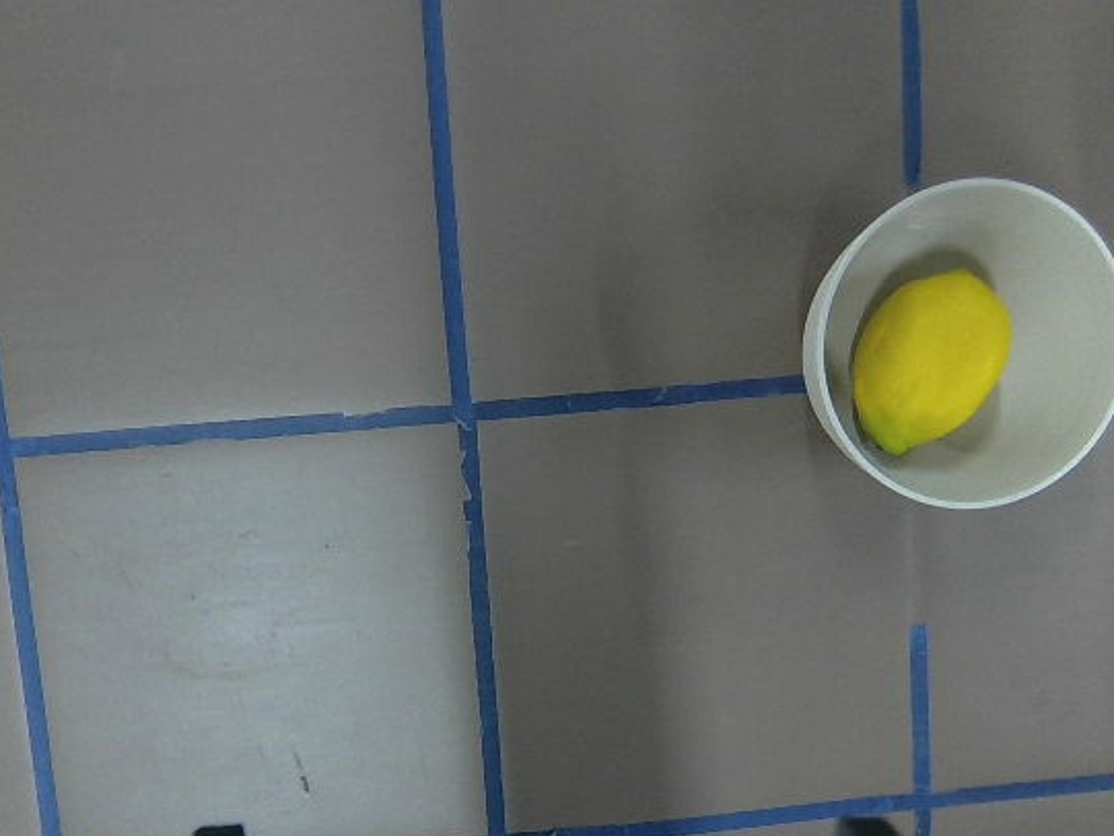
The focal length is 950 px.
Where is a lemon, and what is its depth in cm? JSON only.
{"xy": [933, 349], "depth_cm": 44.5}
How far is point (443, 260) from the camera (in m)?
0.488
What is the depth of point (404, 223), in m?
0.484
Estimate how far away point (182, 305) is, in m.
0.485
